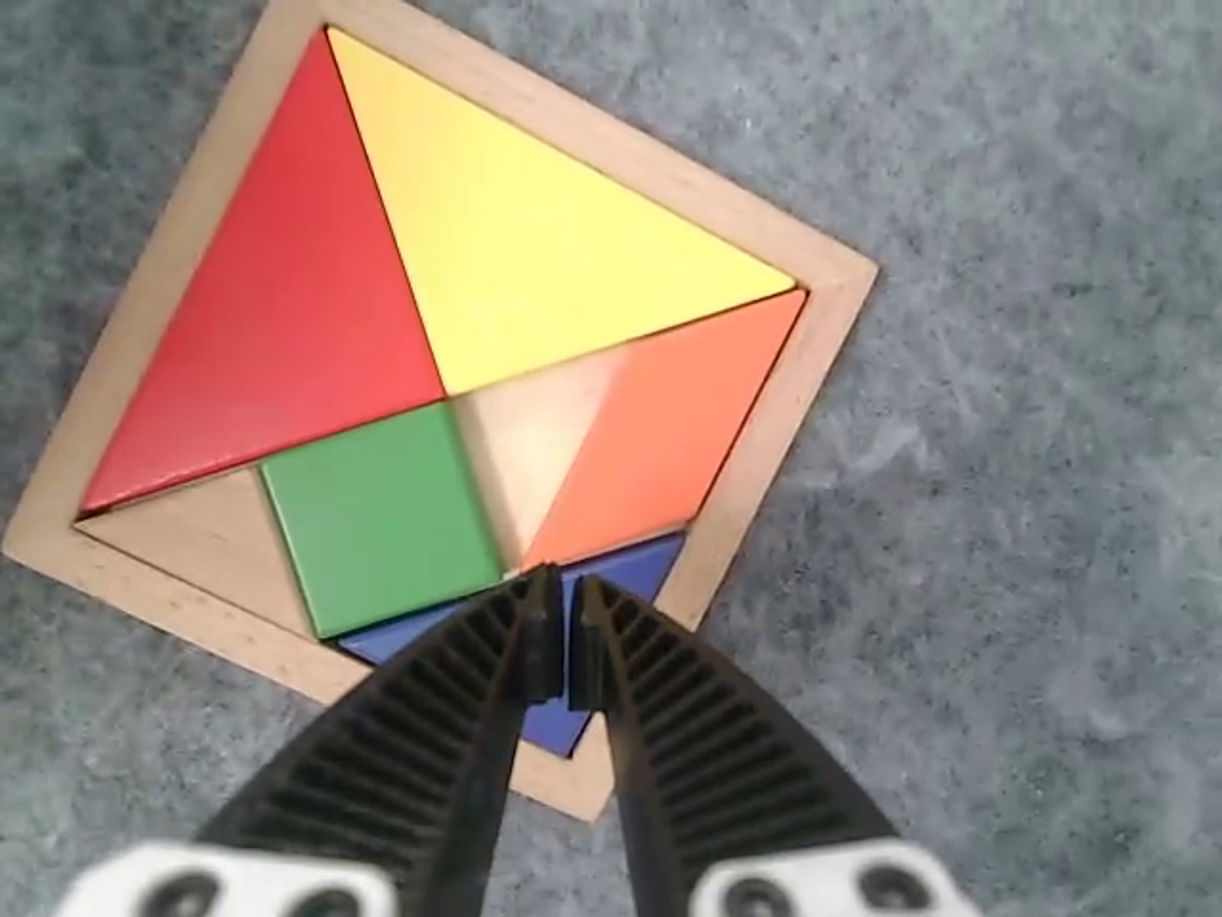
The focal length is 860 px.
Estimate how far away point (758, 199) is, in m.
0.17
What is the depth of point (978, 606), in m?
0.18
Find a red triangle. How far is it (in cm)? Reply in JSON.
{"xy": [287, 325], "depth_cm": 16.6}
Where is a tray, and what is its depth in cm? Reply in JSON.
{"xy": [835, 321], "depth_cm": 17.2}
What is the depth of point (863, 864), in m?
0.07
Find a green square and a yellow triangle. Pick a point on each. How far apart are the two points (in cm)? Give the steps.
Green square: at (379, 518), depth ≈ 16.7 cm
Yellow triangle: at (526, 230), depth ≈ 16.5 cm
Gap in the image plane ≈ 6.2 cm
Depth gap = 16.7 − 16.5 = 0.2 cm
Straight-line distance = √(gap in the image plane² + depth gap²) = √(6.2² + 0.2²) = 6.2 cm
